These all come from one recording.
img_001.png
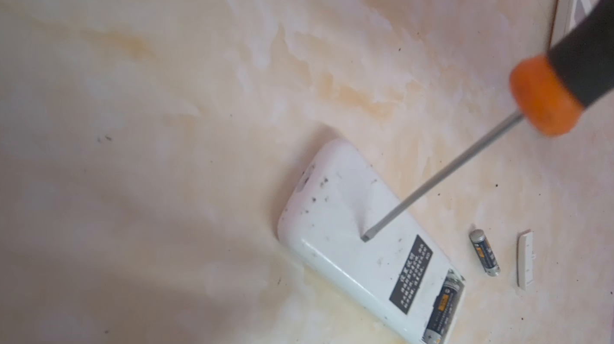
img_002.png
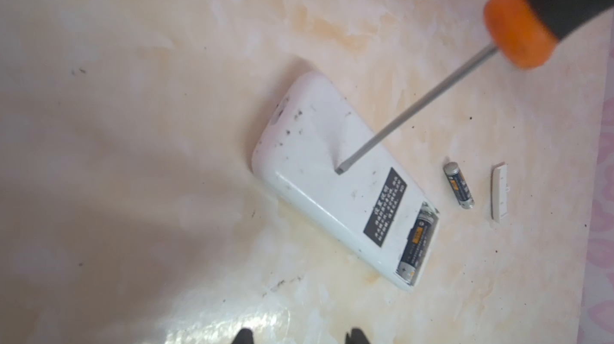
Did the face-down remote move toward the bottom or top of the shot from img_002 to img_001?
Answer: Bottom
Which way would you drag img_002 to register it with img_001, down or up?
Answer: Down
